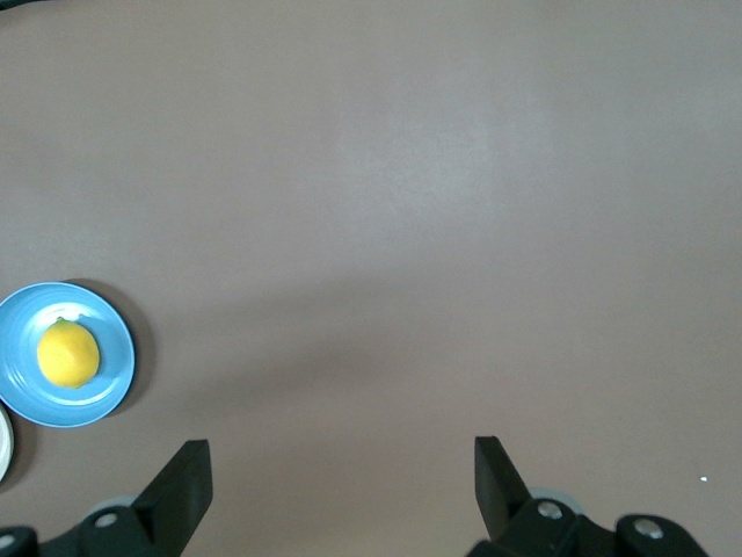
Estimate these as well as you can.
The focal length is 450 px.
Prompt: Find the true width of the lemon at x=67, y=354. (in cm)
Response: 7.9 cm

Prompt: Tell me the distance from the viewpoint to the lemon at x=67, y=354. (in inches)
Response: 21.8 in

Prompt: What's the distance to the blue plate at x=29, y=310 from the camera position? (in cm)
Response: 59.3 cm

